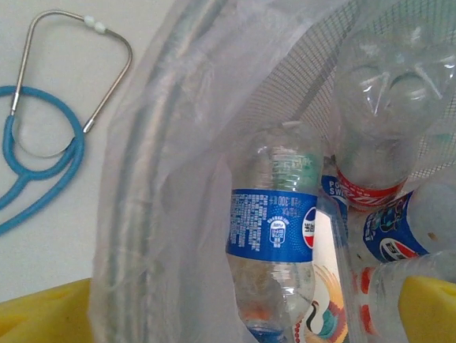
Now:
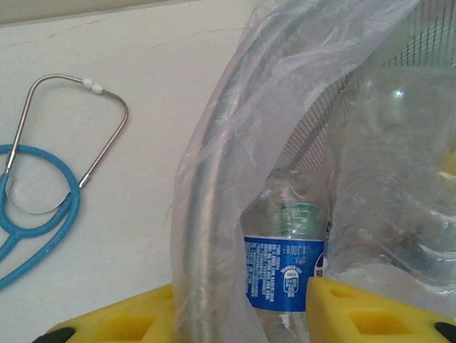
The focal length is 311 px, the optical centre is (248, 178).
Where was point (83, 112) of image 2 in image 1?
[86, 53]
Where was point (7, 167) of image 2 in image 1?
[12, 109]
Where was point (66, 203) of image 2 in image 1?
[71, 148]
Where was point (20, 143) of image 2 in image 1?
[23, 84]
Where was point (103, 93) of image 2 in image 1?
[106, 33]
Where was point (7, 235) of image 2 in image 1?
[16, 176]
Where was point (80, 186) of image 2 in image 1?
[85, 131]
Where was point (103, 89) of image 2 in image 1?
[106, 28]
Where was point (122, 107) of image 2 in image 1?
[126, 49]
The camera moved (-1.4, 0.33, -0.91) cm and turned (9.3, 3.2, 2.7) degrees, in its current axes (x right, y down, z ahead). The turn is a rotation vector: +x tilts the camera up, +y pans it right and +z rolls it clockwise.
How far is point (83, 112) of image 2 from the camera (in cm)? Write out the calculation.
Match in image 1: (86, 53)
Lens distortion: small
With the camera's turn undone = (86, 53) rotated by (-9.3, -3.2, -2.7) degrees = (67, 113)
Parallax in x = 67 - 83 = -16 px
Pixels from centre = 67 - 248 = -181 px
Depth = (focal length · move right - pixels from centre · move ahead) / parallax = (311 · (-1.4) - (-181) · (-0.91)) / (-16) = (-435.4 - 164.71) / (-16) = -600.11 / (-16) = 37.5 cm
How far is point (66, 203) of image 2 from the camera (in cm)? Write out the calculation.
Match in image 1: (71, 148)
Lens distortion: small
With the camera's turn undone = (71, 148) rotated by (-9.3, -3.2, -2.7) degrees = (47, 208)
Parallax in x = 47 - 66 = -19 px
Pixels from centre = 47 - 248 = -201 px
Depth = (focal length · move right - pixels from centre · move ahead) / parallax = (311 · (-1.4) - (-201) · (-0.91)) / (-19) = (-435.4 - 182.91) / (-19) = -618.31 / (-19) = 32.5 cm
